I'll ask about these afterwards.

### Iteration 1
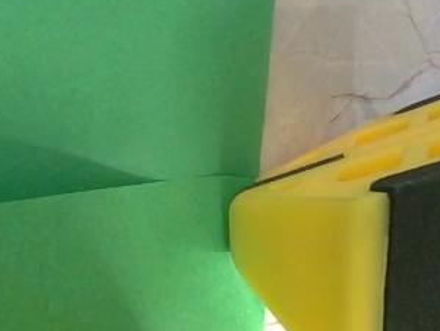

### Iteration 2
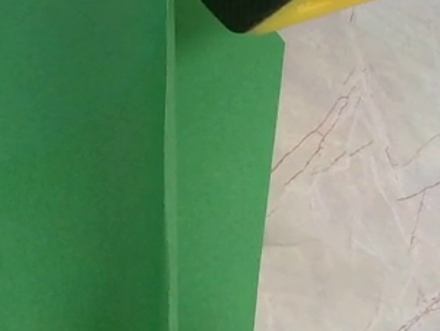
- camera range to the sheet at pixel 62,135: 112mm.
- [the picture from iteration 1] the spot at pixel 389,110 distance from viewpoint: 136mm.
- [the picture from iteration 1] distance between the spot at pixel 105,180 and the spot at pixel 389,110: 73mm.
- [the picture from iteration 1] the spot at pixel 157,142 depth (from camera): 99mm.
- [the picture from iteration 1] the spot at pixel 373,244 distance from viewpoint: 76mm.
